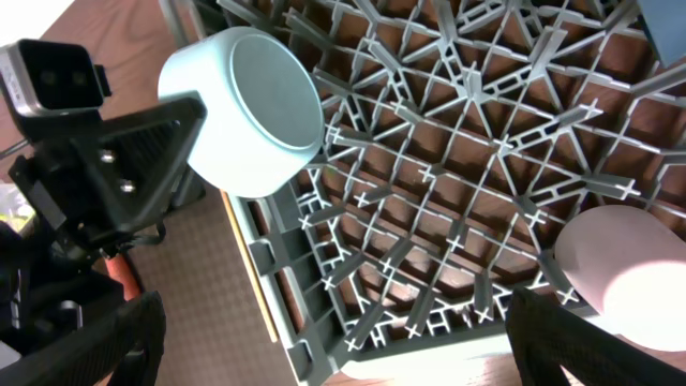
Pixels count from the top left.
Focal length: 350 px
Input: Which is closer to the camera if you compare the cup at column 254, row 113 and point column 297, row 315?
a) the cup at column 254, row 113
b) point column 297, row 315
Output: a) the cup at column 254, row 113
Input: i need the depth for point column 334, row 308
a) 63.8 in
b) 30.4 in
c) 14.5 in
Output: c) 14.5 in
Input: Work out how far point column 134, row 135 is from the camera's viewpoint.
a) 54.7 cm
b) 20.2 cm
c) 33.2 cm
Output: b) 20.2 cm
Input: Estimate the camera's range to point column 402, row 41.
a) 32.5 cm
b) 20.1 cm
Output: a) 32.5 cm
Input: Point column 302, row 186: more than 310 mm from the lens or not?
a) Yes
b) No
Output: a) Yes
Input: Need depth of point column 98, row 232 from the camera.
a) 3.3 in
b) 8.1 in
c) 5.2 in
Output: b) 8.1 in
